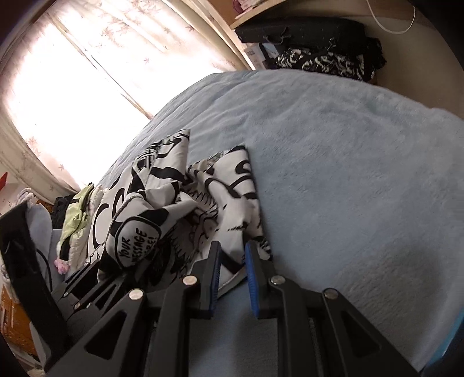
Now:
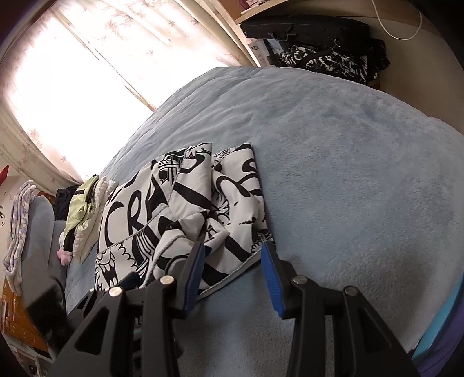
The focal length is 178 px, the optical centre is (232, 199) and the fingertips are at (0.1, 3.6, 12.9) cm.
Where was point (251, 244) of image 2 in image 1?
[242, 253]
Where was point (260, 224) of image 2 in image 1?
[254, 230]
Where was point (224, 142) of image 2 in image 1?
[219, 145]
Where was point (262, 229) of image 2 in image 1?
[256, 236]
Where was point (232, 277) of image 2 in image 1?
[224, 290]
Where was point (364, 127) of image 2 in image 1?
[366, 120]
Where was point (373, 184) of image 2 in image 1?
[383, 179]
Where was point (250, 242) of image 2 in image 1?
[240, 250]
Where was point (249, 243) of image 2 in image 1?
[240, 252]
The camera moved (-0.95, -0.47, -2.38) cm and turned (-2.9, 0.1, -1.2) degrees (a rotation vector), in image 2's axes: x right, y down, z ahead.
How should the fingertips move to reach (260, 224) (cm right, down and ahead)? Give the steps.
Same point in image 1: (254, 230)
Lens distortion: small
Corrected for the turn = (254, 230) rotated by (2.9, -0.1, 1.2) degrees = (253, 221)
Disparity in x = 253 - 260 = -7 px, too small to triangulate
Estimated depth ~ 17.8 cm
Right of the camera = (x - centre x) * depth / focal length = (260 - 232) * 17.8 / 178 = 2.8 cm
Down from the camera = (y - centre y) * depth / focal length = (224 - 199) * 17.8 / 178 = 2.5 cm
Offset = (right, down, depth) - fingertips = (2.8, 2.5, 17.8) - (0.1, 3.6, 12.9) = (2.7, -1.1, 4.9) cm
Would the fingertips close on that exact spot? no
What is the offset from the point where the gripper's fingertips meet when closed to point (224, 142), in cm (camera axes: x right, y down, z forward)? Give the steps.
Same point in image 1: (219, 145)
Lens distortion: small
Corrected for the turn = (219, 145) rotated by (2.9, -0.1, 1.2) degrees = (220, 135)
Disparity in y = 135 - 142 = -7 px, too small to triangulate
Estimated depth ~ 34.2 cm
Right of the camera ~ -1.6 cm
Down from the camera ~ -11.4 cm
Offset = (right, down, depth) - fingertips = (-1.6, -11.4, 34.2) - (0.1, 3.6, 12.9) = (-1.7, -15.0, 21.3) cm
Would the fingertips close on that exact spot? no
